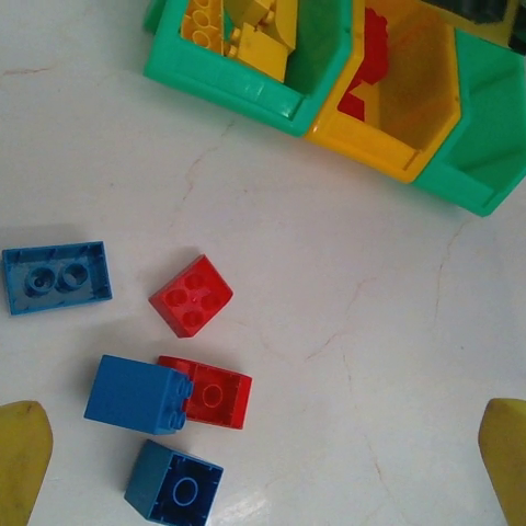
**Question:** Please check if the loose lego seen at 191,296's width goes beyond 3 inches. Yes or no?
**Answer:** no

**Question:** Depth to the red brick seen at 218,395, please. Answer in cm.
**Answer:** 25.2

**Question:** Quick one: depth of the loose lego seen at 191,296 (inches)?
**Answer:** 10.1

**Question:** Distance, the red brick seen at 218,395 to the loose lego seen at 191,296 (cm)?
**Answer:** 6.0

